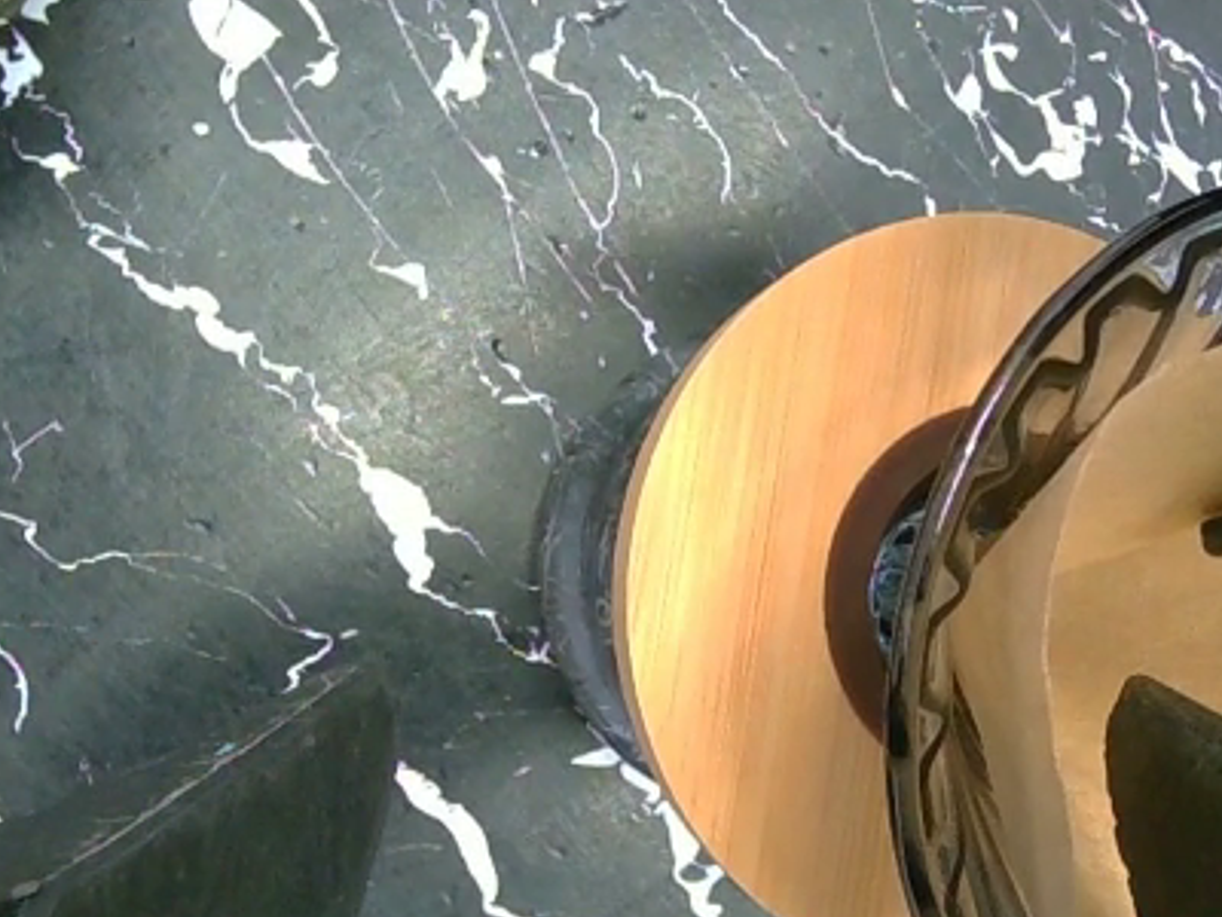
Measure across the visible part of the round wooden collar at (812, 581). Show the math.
Physical size ~ 10.1 cm
Edges: (743, 883), (895, 225)
Size in the image = sqrt((895 - 743)**2 + (883 - 225)**2) = 675 px
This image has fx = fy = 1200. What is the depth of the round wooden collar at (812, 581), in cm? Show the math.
Distance from the camera = focal length * physical size / size in the image = 1200 * 10.1 / 675 = 18.0 cm
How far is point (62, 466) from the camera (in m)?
0.24
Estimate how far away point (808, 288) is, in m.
0.18
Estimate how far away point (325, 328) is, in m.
0.26
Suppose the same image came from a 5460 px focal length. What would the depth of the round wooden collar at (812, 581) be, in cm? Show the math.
Distance from the camera = focal length * physical size / size in the image = 5460 * 10.1 / 675 = 81.7 cm
